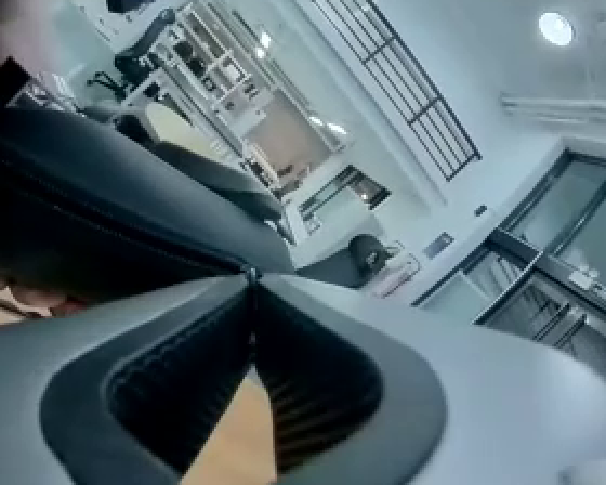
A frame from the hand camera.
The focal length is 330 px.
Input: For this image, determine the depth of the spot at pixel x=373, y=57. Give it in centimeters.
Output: 431.4 centimeters
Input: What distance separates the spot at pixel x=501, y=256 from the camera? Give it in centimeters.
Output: 426.3 centimeters
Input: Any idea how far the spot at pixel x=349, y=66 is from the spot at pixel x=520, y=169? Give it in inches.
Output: 114.0 inches
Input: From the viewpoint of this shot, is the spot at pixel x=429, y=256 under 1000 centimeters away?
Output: Yes
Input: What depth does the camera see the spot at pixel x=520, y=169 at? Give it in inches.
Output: 170.8 inches
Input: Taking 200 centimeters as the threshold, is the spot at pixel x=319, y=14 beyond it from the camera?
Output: Yes
